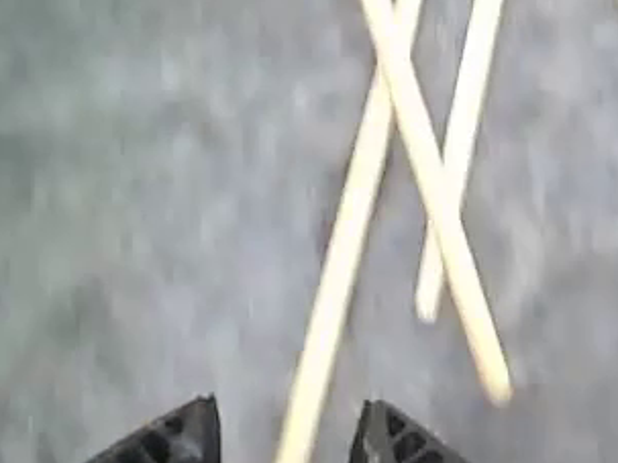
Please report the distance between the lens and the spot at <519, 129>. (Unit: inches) about 7.9 in
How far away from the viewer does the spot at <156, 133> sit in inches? about 7.2 in
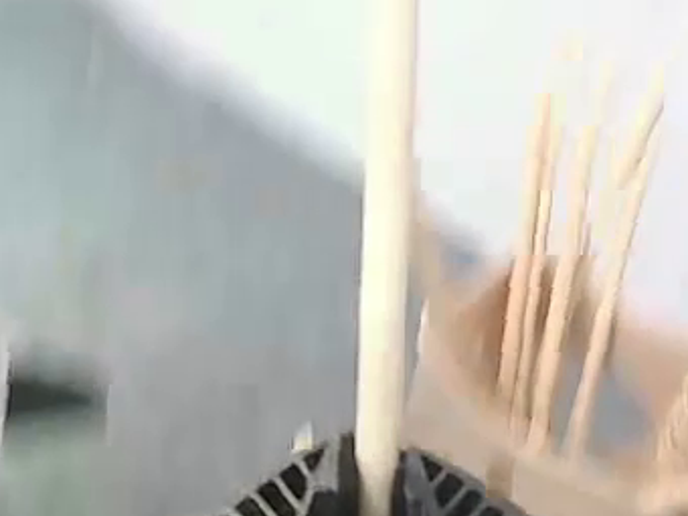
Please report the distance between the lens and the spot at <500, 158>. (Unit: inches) about 24.1 in
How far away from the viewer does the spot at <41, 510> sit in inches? about 14.9 in
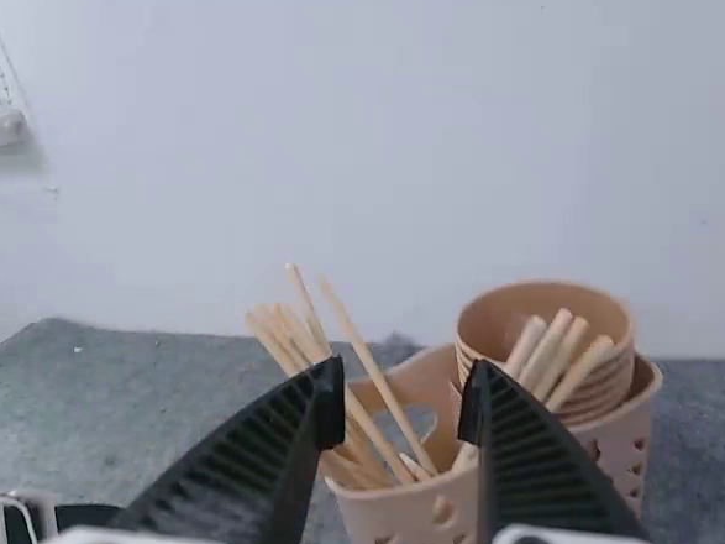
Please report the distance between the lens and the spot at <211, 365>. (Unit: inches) about 22.5 in
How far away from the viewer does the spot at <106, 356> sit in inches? about 24.6 in
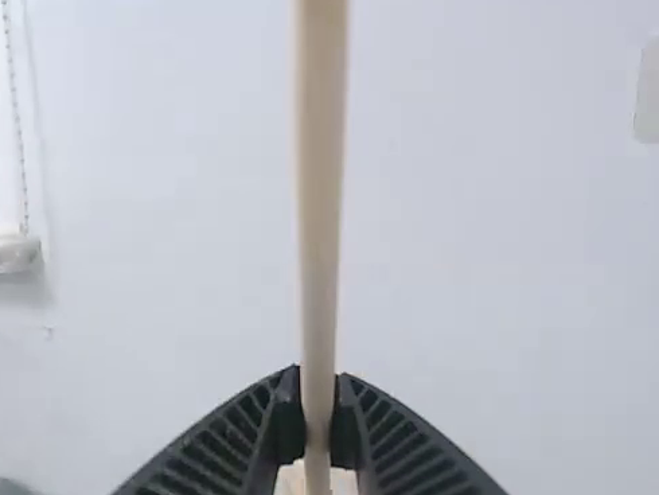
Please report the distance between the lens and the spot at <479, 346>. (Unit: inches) about 17.5 in
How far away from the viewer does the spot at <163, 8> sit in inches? about 19.3 in
